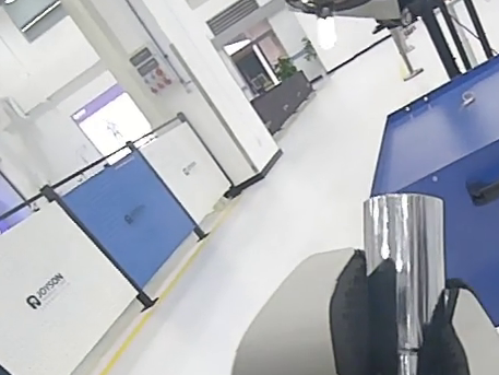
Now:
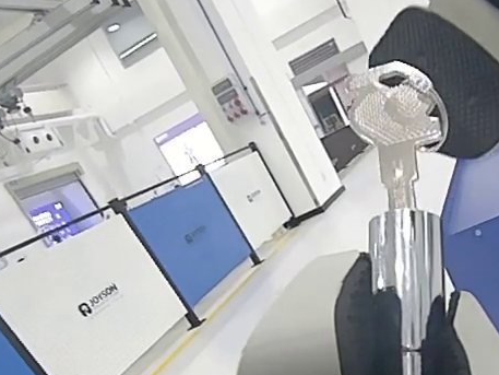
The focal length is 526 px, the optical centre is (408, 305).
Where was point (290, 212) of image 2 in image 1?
[230, 182]
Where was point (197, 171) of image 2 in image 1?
[126, 148]
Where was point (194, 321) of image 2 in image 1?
[147, 302]
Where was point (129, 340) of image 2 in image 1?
[82, 327]
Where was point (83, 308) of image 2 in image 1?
[31, 301]
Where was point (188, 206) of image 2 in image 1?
[122, 185]
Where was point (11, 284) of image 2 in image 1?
out of view
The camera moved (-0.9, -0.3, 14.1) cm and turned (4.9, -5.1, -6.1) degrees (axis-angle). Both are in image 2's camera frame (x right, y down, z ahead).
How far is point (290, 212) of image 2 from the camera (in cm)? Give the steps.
Same point in image 1: (230, 182)
Lens distortion: small
With the camera's turn undone = (230, 182) rotated by (-4.9, 5.1, 6.1) degrees = (294, 216)
Disparity in x = 294 - 290 = 4 px, too small to triangulate
Depth ≈ 674.2 cm
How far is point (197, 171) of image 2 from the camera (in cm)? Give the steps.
Same point in image 1: (126, 148)
Lens distortion: too large to triangulate
Depth ≈ 522.7 cm
